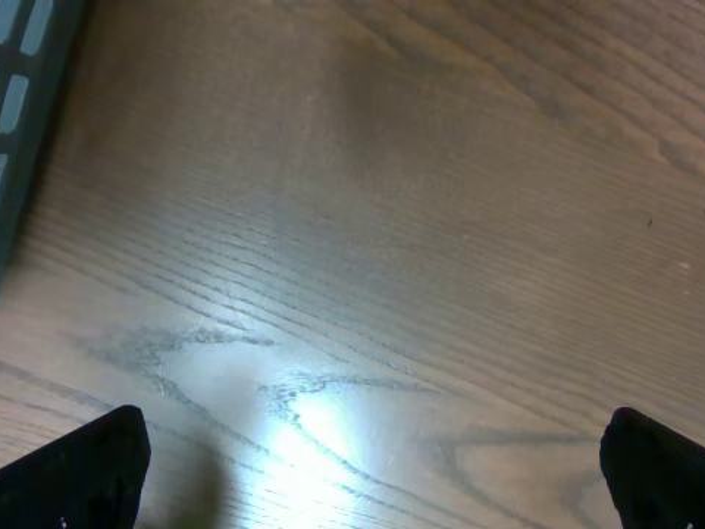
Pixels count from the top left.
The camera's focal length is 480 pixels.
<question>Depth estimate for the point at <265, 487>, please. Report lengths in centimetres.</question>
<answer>31 cm</answer>
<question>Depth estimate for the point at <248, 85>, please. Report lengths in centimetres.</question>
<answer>27 cm</answer>
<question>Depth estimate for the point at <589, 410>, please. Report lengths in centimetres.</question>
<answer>31 cm</answer>
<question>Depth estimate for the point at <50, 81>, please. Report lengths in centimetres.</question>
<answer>25 cm</answer>
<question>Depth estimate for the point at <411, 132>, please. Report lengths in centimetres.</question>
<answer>27 cm</answer>
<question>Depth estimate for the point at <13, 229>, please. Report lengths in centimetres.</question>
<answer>27 cm</answer>
